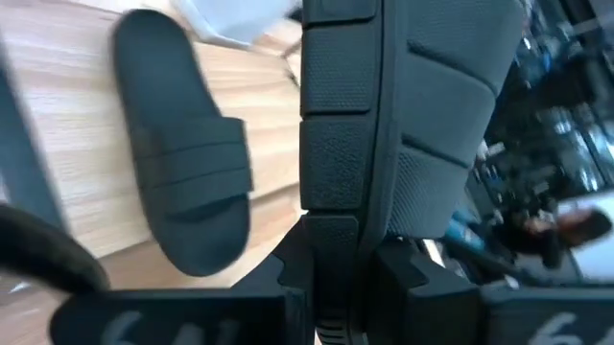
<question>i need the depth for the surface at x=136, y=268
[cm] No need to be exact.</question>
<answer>27</answer>
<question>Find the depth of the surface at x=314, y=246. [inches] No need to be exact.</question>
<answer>3</answer>
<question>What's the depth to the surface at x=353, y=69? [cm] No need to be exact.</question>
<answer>7</answer>
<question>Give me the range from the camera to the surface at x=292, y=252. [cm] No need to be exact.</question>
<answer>8</answer>
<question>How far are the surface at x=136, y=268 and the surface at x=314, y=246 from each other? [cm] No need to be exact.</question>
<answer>25</answer>
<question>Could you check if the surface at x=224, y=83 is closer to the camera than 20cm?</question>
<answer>Nope</answer>
